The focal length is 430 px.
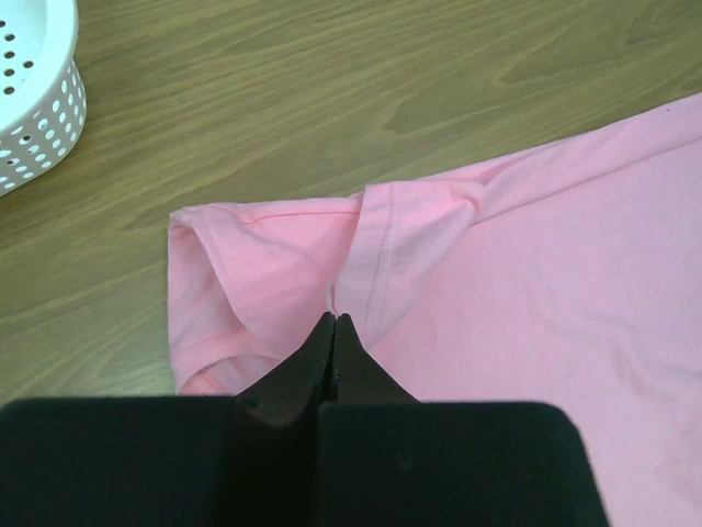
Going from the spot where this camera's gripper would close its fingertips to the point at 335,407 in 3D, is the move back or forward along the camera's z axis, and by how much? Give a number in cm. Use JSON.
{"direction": "back", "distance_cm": 11.6}

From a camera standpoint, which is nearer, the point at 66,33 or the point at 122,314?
the point at 66,33

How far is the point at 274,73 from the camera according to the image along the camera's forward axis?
30.5cm

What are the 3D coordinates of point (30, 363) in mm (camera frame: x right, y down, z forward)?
(-187, 54, 245)

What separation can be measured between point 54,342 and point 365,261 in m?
0.192

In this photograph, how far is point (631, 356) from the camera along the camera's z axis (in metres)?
0.319

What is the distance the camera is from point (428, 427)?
3.2 centimetres

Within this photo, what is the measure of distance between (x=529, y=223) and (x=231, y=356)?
0.760 feet

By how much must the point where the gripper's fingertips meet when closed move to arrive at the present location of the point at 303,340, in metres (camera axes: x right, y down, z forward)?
(-0.027, 0.029, 0.123)

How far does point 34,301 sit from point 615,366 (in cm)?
39.1

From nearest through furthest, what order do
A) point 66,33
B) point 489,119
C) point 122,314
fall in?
point 66,33, point 122,314, point 489,119

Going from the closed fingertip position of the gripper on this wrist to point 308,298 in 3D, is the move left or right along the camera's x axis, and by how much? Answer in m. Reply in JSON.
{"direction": "left", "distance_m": 0.023}

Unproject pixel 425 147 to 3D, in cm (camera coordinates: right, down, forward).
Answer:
(5.2, -9.0, 31.7)

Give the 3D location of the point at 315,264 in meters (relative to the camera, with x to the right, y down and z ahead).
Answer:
(-0.026, -0.004, 0.281)

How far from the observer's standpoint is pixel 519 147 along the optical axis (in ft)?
1.093

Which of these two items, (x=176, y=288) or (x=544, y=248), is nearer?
(x=176, y=288)

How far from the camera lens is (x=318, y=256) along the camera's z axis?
284mm

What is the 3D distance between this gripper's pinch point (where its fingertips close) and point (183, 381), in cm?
14.4

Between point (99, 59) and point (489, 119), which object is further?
point (489, 119)

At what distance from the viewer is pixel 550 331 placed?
309 mm

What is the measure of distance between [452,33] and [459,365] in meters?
0.258

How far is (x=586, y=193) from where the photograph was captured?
336 millimetres

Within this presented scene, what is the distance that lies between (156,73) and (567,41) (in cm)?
33.0

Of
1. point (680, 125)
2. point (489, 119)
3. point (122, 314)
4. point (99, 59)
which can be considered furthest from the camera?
point (680, 125)

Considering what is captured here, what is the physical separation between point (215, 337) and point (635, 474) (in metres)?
0.305

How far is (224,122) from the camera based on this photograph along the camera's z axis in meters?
0.292

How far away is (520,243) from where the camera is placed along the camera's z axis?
1.040ft
